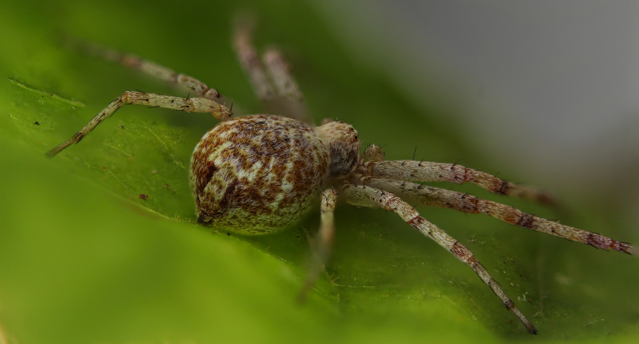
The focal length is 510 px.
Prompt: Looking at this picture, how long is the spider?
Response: 1.6 centimetres

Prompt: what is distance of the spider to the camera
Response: 1.4 centimetres

